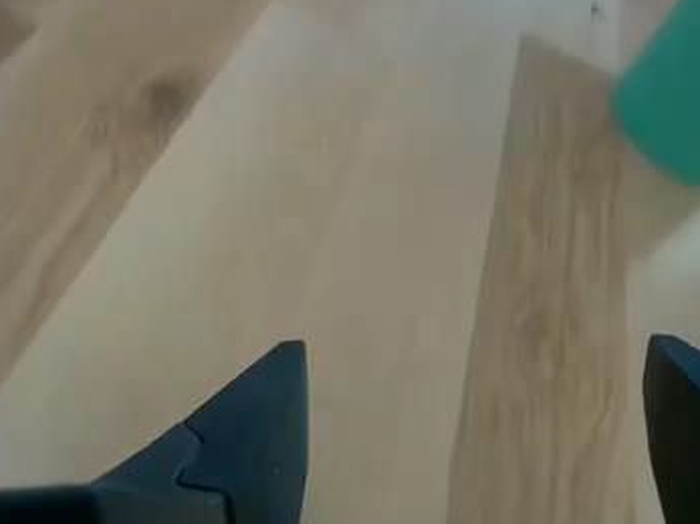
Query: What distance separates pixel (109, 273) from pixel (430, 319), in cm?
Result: 7.4 centimetres
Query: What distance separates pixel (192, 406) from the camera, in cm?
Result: 13.0 centimetres
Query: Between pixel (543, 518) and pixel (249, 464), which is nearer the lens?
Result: Pixel (249, 464)
